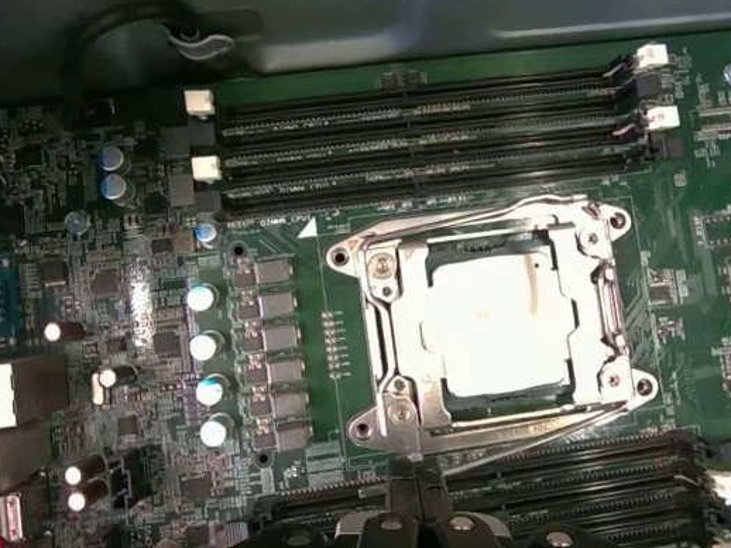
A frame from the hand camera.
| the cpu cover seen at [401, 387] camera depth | 17.7 centimeters. |
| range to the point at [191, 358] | 17.8 centimeters. |
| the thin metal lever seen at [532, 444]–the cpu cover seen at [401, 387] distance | 4.7 centimeters. |
